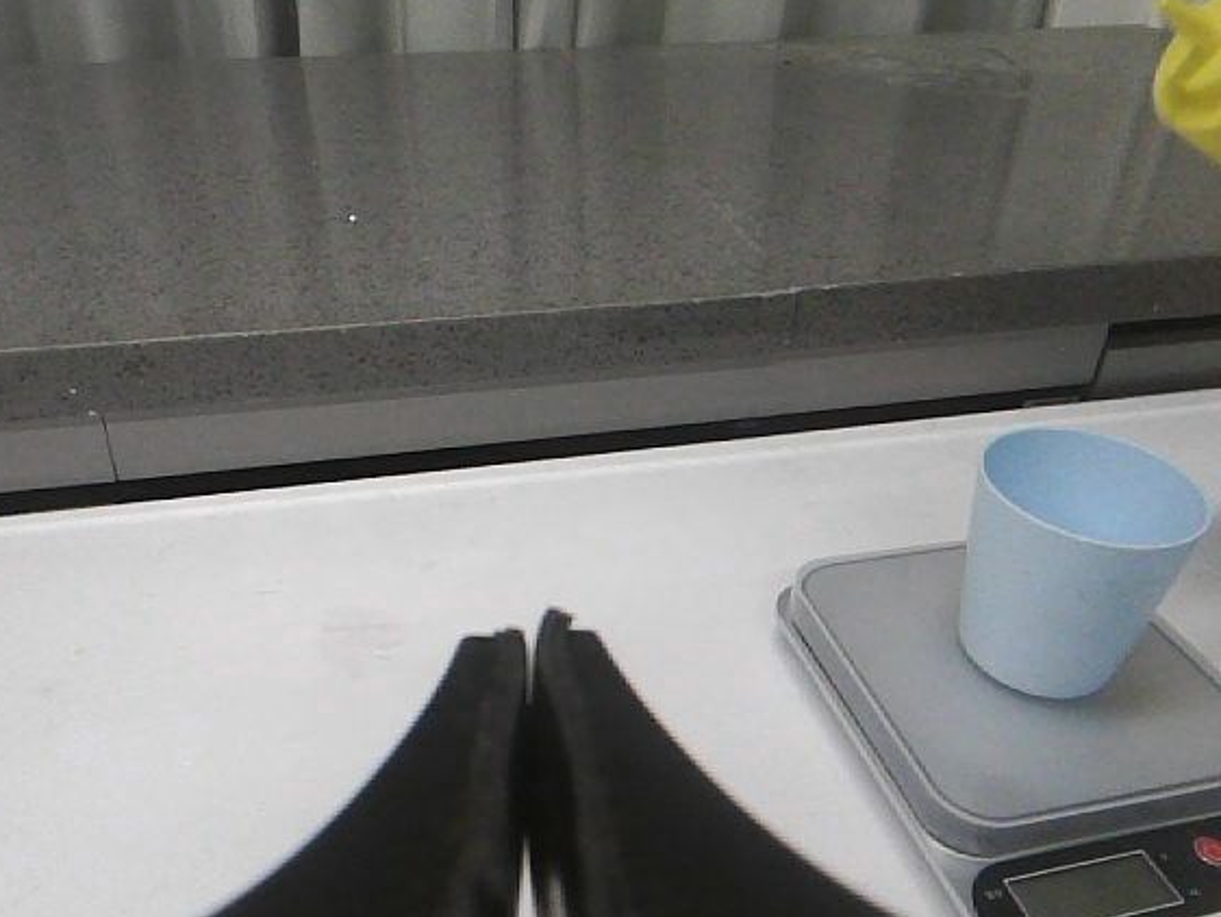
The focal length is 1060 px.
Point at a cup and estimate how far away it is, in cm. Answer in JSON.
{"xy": [1122, 513], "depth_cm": 39.2}
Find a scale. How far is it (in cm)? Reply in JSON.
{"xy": [1063, 818], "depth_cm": 36.5}
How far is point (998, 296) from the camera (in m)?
0.610
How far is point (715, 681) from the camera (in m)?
0.468
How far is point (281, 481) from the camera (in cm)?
60.1
